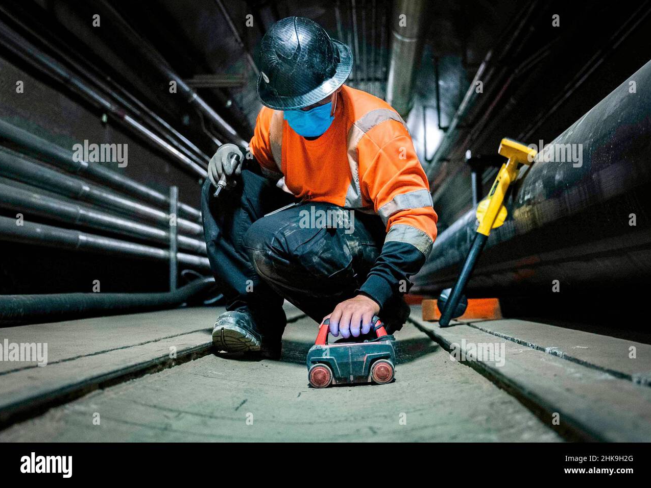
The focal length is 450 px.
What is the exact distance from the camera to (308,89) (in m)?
1.52

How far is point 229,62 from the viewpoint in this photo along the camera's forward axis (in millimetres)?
4604

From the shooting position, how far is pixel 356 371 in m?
1.23

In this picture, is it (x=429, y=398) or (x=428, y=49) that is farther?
(x=428, y=49)

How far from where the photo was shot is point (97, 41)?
3777 mm

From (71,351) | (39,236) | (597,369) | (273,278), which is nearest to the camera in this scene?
(597,369)

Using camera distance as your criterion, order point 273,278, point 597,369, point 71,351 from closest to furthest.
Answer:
point 597,369 → point 71,351 → point 273,278

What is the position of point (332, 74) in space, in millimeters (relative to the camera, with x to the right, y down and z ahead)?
(25, -587, 1570)

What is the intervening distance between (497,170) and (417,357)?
460 cm

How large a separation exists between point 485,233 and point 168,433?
1.76 meters

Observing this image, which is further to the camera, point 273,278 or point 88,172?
point 88,172

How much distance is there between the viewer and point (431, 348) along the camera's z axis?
1.81m

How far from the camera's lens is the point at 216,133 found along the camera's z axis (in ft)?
17.6

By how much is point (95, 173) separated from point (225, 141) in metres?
2.10

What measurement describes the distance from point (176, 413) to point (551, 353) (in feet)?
3.32

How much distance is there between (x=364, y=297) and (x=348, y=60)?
90 cm

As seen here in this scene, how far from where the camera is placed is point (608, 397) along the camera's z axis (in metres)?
0.81

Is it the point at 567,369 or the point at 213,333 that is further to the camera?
the point at 213,333

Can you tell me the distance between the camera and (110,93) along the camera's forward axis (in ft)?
12.8

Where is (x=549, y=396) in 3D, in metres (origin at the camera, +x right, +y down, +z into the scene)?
(0.41, 0.28, 0.82)

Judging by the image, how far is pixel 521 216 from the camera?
2.10 m

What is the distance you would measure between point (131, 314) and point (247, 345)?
7.02ft

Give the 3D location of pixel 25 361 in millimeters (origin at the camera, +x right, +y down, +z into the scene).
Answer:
(-820, 321, 1242)
